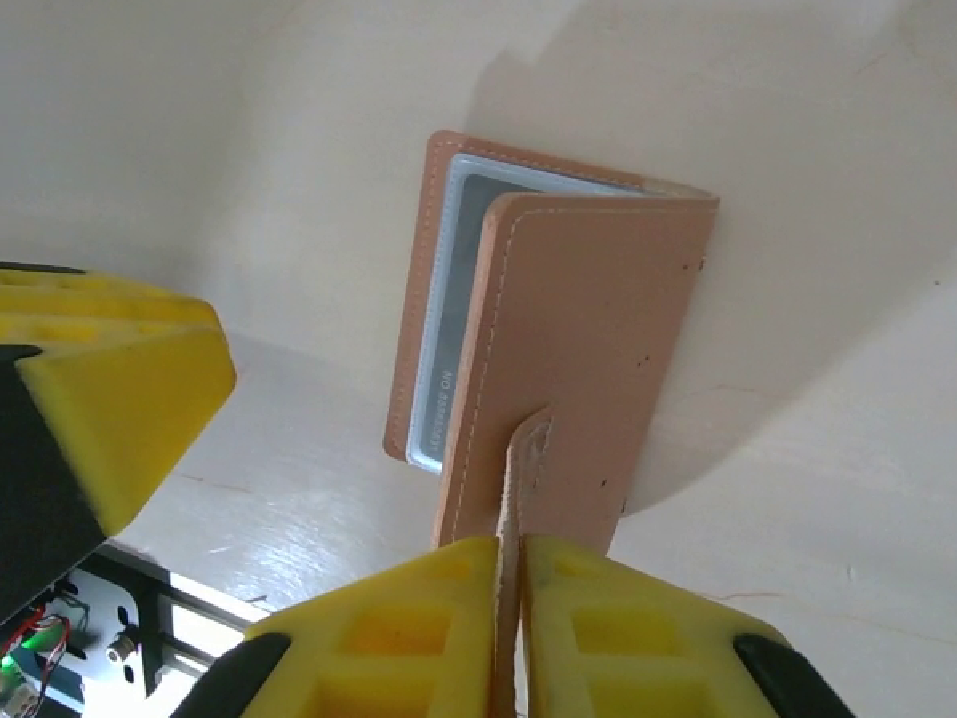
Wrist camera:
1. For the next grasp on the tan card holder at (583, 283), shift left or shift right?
In the photo, the tan card holder is found to the right of the gripper.
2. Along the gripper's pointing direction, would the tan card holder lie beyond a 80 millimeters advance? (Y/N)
N
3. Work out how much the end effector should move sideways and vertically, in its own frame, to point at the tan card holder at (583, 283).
To center the tan card holder at (583, 283) on the tool axis, the gripper moves 13 millimeters to the right and 30 millimeters up.
